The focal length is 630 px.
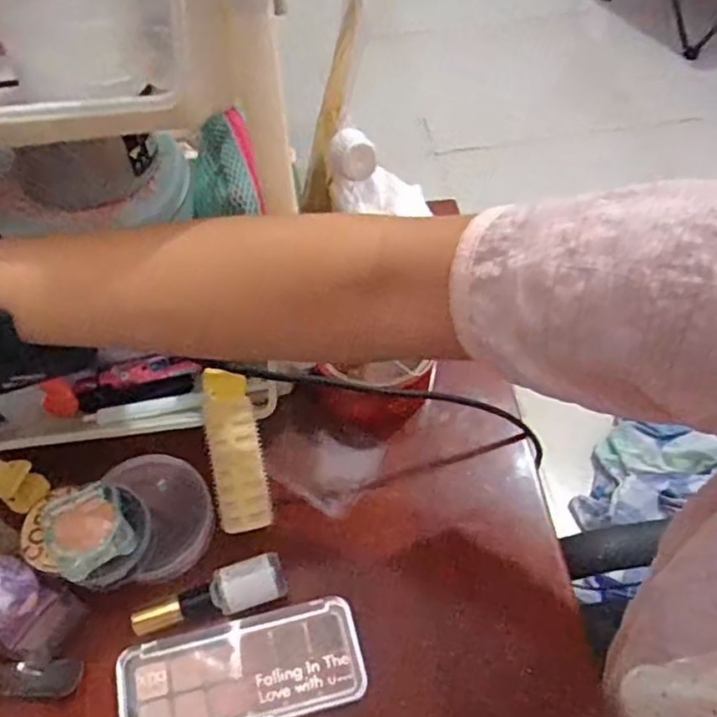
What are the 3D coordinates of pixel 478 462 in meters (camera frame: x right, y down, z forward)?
(0.085, 0.074, 0.454)

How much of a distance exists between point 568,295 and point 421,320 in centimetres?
6.7

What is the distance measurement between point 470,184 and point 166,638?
1.792 meters

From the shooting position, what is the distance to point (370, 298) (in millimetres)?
281

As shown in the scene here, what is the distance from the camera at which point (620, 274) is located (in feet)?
0.750

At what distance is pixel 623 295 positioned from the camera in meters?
0.231

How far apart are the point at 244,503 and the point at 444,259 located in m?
0.207

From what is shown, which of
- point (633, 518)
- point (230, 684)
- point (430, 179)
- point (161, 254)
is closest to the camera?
point (161, 254)

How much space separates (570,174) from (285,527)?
175.1 centimetres

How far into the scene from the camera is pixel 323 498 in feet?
1.417

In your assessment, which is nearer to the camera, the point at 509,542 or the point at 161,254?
the point at 161,254

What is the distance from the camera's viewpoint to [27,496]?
423 mm

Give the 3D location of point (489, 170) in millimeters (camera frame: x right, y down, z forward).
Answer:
(383, -550, 1935)

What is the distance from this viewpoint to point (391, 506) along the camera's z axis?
1.427ft

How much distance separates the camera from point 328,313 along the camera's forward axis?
28.5 cm

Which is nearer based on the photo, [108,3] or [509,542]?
[108,3]

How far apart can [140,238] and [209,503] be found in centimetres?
20.3

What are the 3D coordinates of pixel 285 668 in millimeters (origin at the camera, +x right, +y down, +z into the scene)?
(-42, 180, 356)

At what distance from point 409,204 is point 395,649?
0.376 metres

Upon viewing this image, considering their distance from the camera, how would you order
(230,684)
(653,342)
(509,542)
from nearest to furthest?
(653,342), (230,684), (509,542)

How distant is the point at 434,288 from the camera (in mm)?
279

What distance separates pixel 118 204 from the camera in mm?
396

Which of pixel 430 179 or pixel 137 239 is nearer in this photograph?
pixel 137 239
